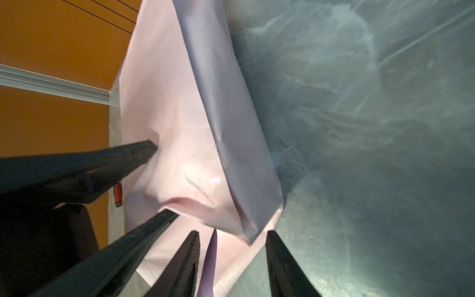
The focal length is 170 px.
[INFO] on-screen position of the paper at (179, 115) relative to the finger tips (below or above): above
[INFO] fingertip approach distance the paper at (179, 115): 3.2 cm
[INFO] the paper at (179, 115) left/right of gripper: left
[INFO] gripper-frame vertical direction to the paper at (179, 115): up
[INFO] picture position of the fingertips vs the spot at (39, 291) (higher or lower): higher
